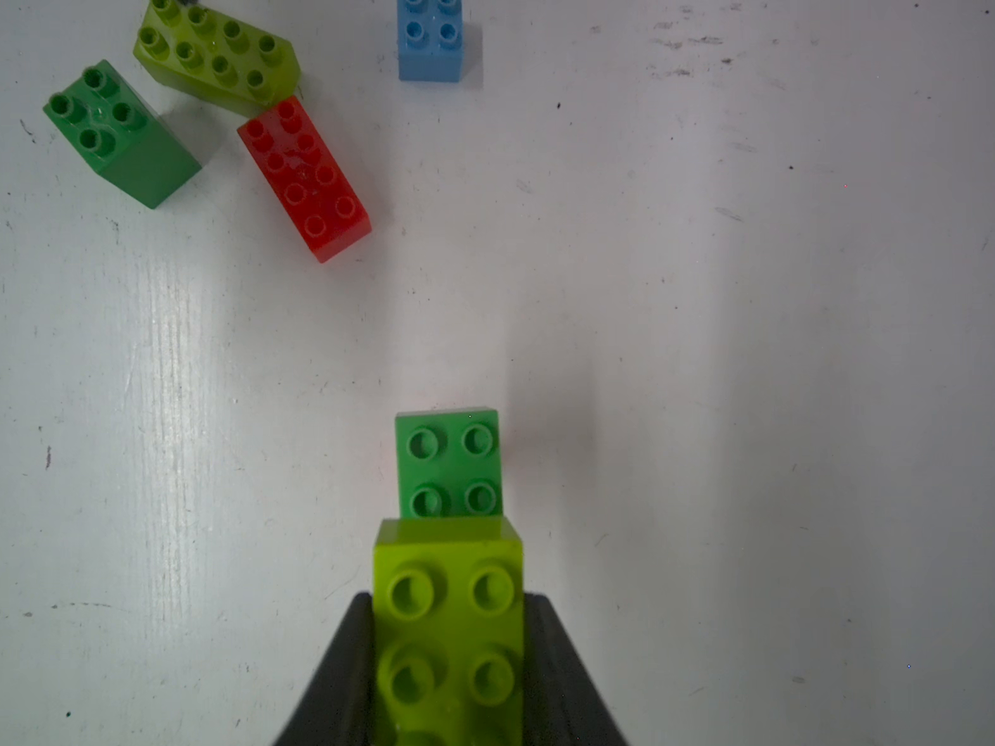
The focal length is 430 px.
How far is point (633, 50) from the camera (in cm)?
23.8
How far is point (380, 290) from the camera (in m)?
0.22
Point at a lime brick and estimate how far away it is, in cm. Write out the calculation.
Location: (447, 565)
Edges: (375, 638), (523, 638)
Size in the image = 523 - 375 = 148 px
True size ≈ 2.9 cm
Depth = focal length · true size / size in the image = 430 · 2.9 / 148 = 8.4 cm
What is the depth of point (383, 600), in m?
0.08
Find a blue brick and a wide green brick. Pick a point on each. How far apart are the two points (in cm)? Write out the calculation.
Blue brick: pixel (417, 30), depth ≈ 20.6 cm
Wide green brick: pixel (113, 130), depth ≈ 17.5 cm
Offset across the image ≈ 13.7 cm
Depth offset = 20.6 - 17.5 = 3.1 cm
Total distance = √(offset across the image² + depth offset²) = √(13.7² + 3.1²) = 14.0 cm
